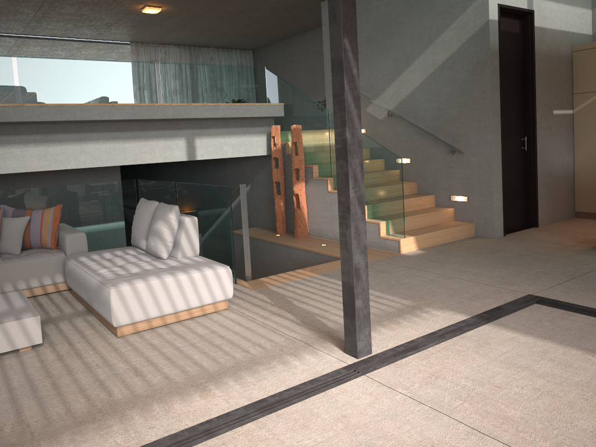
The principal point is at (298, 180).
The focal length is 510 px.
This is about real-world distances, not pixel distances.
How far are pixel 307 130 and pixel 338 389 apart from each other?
494 cm

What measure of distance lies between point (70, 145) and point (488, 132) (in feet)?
17.1

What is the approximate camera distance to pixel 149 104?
6.55 meters

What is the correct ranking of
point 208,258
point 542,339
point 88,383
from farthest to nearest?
point 208,258 > point 542,339 > point 88,383

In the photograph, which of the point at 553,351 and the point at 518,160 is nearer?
the point at 553,351

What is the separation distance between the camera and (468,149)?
683 cm

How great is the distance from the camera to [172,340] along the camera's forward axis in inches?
146

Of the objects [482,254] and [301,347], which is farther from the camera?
[482,254]

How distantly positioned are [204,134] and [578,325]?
5232 mm

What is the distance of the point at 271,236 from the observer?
7.63m

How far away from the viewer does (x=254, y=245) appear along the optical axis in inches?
305

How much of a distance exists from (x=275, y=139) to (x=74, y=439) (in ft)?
19.3

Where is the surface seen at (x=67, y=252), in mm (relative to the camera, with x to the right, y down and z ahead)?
(-2326, 732, 5185)

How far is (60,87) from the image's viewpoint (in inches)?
241

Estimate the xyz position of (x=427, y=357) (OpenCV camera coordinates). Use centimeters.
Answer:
(82, 112, 324)

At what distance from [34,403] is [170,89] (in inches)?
186

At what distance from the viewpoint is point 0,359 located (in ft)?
11.6

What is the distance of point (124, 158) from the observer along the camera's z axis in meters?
6.68

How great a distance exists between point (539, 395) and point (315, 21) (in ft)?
36.8

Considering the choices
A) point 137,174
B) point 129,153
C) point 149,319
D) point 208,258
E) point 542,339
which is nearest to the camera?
point 542,339

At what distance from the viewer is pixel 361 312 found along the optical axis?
3229 mm

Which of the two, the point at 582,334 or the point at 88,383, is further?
the point at 582,334

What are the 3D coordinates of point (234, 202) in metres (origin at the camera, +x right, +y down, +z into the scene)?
(-1.14, 0.41, 9.28)
